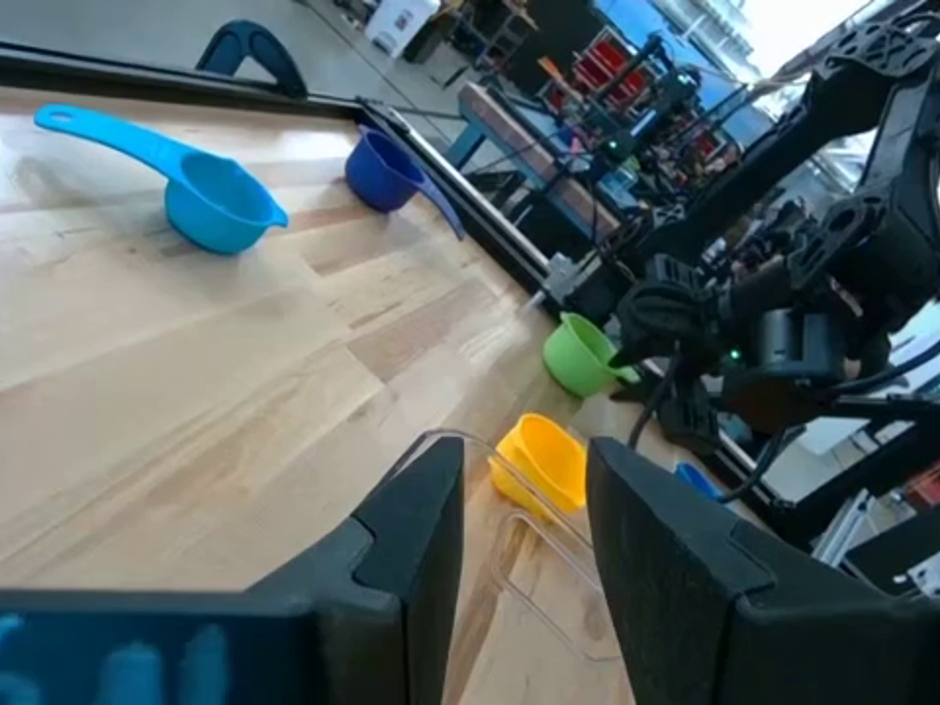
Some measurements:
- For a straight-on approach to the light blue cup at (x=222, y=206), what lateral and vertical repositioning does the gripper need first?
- The move is 15.8 centimeters left and 1.3 centimeters up.
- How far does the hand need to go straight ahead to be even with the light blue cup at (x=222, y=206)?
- It's 27.7 centimeters.
